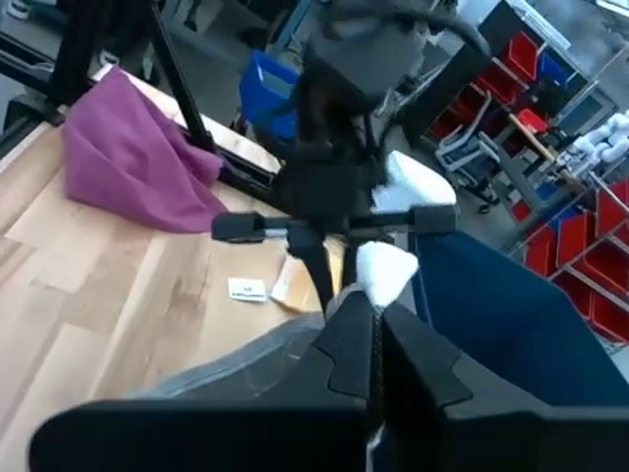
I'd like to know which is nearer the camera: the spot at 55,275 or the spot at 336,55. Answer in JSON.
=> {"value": "spot at 336,55"}
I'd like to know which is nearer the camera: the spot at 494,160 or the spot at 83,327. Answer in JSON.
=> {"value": "spot at 83,327"}
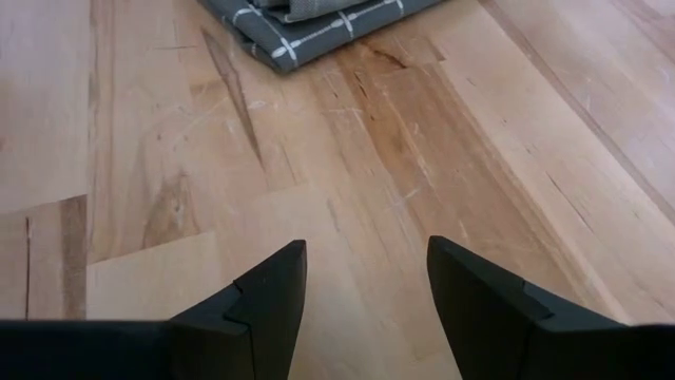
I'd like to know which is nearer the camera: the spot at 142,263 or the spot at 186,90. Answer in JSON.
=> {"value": "spot at 142,263"}
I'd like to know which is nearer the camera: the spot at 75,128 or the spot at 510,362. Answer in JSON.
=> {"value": "spot at 510,362"}
